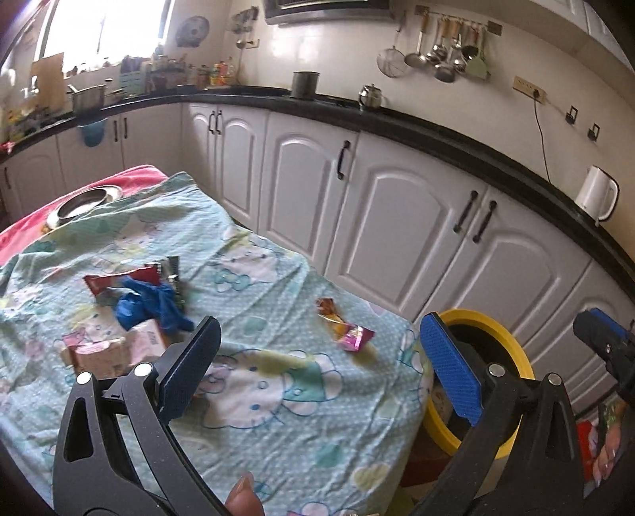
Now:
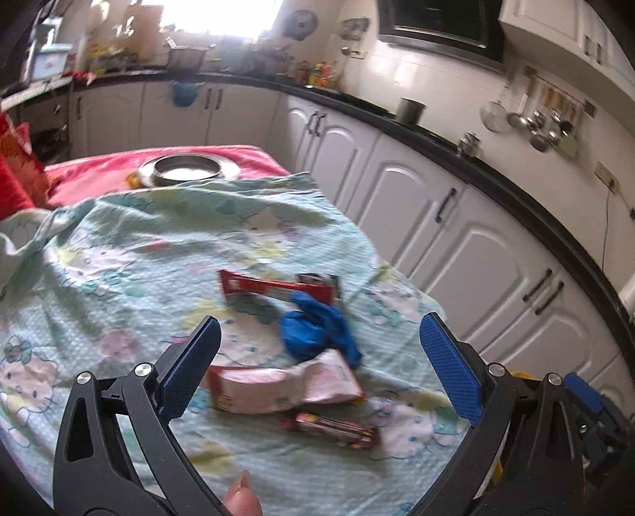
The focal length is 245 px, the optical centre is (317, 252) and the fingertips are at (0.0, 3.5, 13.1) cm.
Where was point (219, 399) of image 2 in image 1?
[78, 370]
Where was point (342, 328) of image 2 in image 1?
[158, 299]
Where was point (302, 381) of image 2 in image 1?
[126, 348]
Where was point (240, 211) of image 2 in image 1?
[112, 226]
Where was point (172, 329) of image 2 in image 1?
[62, 330]
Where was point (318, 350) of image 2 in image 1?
[137, 321]
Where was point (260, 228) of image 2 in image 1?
[129, 235]
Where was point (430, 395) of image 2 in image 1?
[274, 356]
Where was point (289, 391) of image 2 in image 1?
[118, 359]
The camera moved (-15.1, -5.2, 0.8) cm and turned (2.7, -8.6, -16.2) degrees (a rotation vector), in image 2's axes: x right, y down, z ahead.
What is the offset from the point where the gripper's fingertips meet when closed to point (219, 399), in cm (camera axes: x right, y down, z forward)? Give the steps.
Match in image 1: (78, 370)
Lens distortion: too large to triangulate
Estimated depth ≈ 14.3 cm
Right of the camera ≈ -7.0 cm
Down from the camera ≈ 10.5 cm
From the fingertips = (right, down, depth) - fingertips = (-7.0, 10.5, 14.3) - (0.0, 3.5, 13.1) = (-7.0, 7.0, 1.2) cm
Would the fingertips close on that exact spot? no
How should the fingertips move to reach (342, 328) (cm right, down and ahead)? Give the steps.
Match in image 1: (158, 299)
Lens distortion: too large to triangulate
Estimated depth ≈ 20.6 cm
Right of the camera ≈ 2.2 cm
Down from the camera ≈ 6.6 cm
From the fingertips = (right, down, depth) - fingertips = (2.2, 6.6, 20.6) - (0.0, 3.5, 13.1) = (2.2, 3.1, 7.5) cm
Would the fingertips close on that exact spot? no
